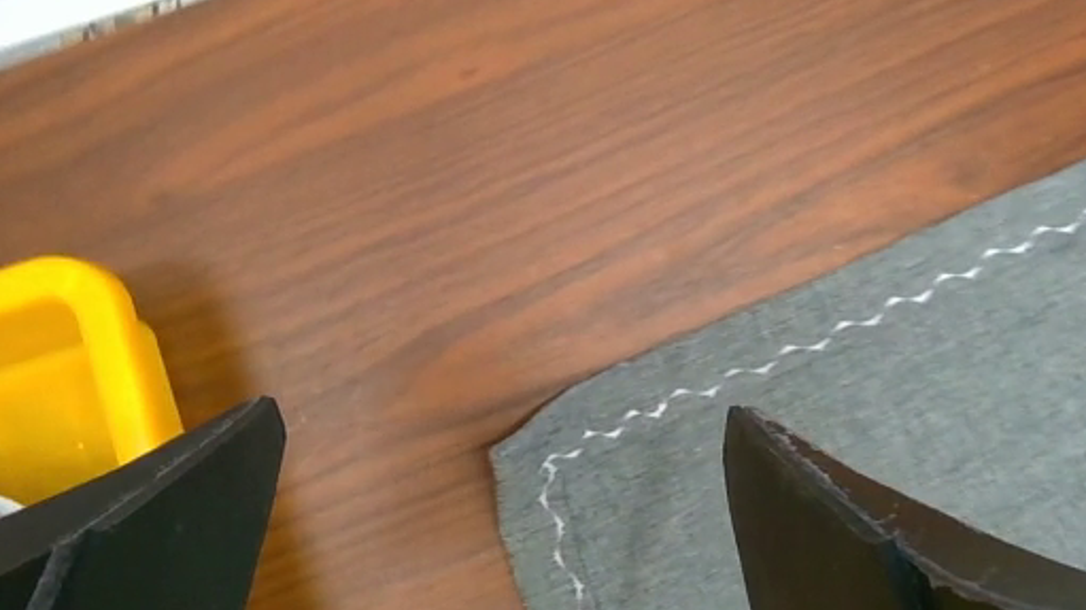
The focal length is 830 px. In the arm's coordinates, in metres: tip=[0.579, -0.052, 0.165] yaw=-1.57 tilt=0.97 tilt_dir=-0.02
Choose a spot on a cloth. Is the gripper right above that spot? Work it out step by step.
Cloth: pixel (1006, 364)
Where the gripper would land: (501, 408)
Gap right in the image ~ 0.185 m
Gap up in the image ~ 0.017 m
Image right, in the arm's axes = (cos(yaw), sin(yaw)) = (cos(-1.57), sin(-1.57)) = (0.001, -1.000)
Image up, in the arm's axes = (-sin(yaw), cos(yaw)) = (1.000, 0.001)
Move = gap right * image right + gap up * image up = 0.185 * (0.001, -1.000) + 0.017 * (1.000, 0.001) = (0.017, -0.185) m
Goal = tip + move = (0.579, -0.052) + (0.017, -0.185) = (0.596, -0.237) m
Distance to move = sqrt(0.017**2 + (-0.185)**2) = 0.186 m
Lined up (within 0.02 m)? 0.186 >= 0.02, so no
